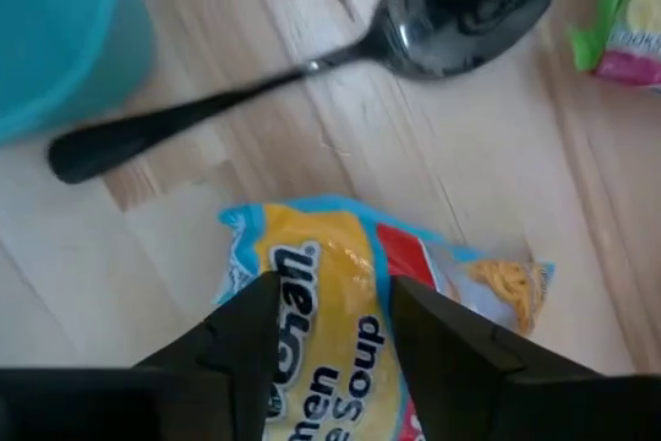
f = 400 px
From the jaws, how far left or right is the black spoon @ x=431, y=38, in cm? Right: 3.1 centimeters
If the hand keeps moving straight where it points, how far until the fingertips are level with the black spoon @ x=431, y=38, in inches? Approximately 1.6 inches
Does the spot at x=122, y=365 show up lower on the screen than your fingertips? Yes
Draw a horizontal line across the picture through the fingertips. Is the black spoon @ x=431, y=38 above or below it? Above
